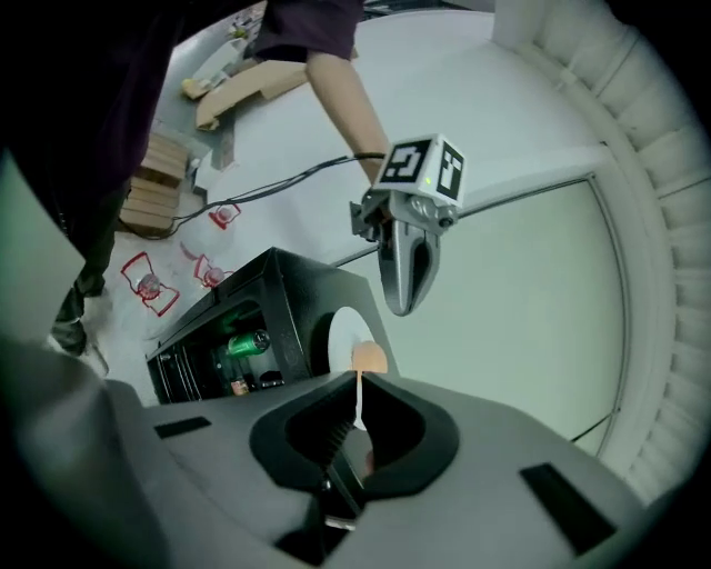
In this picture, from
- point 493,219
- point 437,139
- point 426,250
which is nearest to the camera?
point 437,139

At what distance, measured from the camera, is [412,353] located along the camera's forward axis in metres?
0.80

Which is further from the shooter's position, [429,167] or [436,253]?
[436,253]

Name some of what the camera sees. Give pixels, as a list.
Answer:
- green can [247, 343]

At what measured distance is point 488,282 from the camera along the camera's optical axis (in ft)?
2.18

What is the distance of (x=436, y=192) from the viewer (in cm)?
14.8

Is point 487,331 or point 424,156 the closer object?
point 424,156

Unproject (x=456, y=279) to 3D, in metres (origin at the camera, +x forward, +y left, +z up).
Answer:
(0.713, -0.451, 0.036)

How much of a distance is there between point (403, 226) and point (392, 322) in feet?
2.30

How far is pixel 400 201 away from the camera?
160mm

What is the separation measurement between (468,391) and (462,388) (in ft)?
0.14

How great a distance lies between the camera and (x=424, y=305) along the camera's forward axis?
766 mm

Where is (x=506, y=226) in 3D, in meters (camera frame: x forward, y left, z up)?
(0.615, -0.695, 0.289)

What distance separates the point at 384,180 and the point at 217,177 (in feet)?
4.64

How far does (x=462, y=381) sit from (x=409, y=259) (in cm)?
90.1

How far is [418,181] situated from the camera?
137 mm

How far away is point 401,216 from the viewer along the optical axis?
162 millimetres

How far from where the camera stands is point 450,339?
2.416 feet
